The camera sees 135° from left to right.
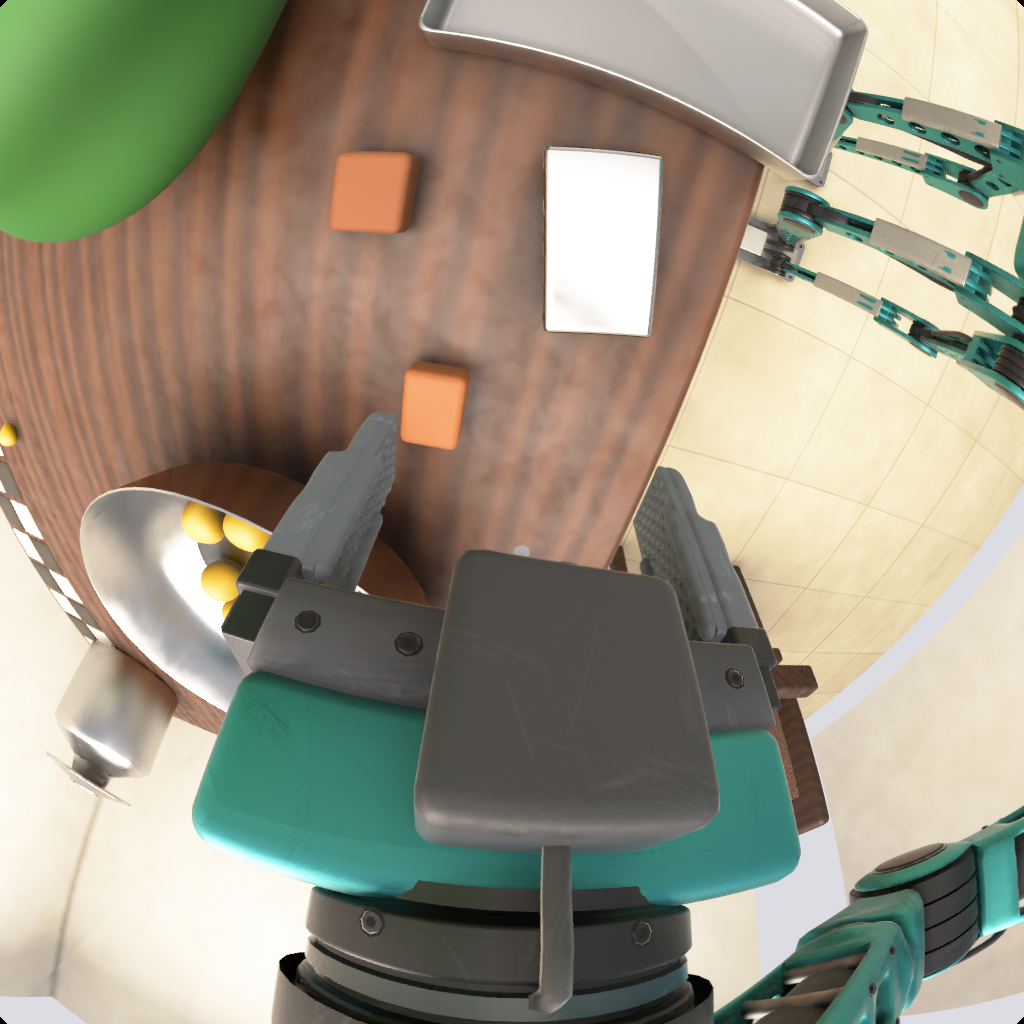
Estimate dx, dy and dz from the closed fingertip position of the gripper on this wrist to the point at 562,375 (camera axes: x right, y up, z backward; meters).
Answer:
(0.033, 0.085, -0.150)

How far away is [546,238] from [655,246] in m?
0.065

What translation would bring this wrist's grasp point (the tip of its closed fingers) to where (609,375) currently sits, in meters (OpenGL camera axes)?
(0.068, 0.086, -0.147)

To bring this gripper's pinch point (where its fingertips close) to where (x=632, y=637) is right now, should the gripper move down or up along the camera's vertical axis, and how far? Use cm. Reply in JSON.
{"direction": "down", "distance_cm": 3.0}

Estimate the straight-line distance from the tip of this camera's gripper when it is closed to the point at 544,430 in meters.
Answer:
0.187

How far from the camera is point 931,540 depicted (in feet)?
4.325

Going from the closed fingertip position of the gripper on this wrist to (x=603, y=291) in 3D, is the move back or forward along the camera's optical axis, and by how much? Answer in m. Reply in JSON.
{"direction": "forward", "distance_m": 0.077}

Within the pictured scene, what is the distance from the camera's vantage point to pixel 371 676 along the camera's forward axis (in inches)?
2.40

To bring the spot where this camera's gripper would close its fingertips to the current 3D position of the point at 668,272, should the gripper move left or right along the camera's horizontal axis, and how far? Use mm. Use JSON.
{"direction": "right", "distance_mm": 103}

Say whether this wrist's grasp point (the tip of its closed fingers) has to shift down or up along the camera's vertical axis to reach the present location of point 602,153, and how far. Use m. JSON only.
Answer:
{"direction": "up", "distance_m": 0.186}

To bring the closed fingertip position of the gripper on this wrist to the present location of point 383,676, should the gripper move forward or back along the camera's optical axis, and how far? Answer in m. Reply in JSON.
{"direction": "back", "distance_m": 0.096}

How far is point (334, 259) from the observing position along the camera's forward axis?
254mm

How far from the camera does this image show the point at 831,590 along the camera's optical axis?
152.4cm

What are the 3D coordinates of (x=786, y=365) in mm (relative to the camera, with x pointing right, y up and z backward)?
(748, 399, -971)

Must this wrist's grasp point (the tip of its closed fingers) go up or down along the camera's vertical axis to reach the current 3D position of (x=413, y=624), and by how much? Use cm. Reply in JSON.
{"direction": "down", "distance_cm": 3.4}

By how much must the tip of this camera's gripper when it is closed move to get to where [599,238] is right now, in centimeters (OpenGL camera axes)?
(4.7, 14.4, -5.7)

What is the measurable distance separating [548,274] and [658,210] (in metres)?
0.079

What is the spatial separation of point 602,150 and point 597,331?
0.115 m

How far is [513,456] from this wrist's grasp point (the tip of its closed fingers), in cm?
19.8

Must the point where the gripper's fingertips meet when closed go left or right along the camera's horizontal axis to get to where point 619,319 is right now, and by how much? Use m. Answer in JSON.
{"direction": "right", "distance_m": 0.062}
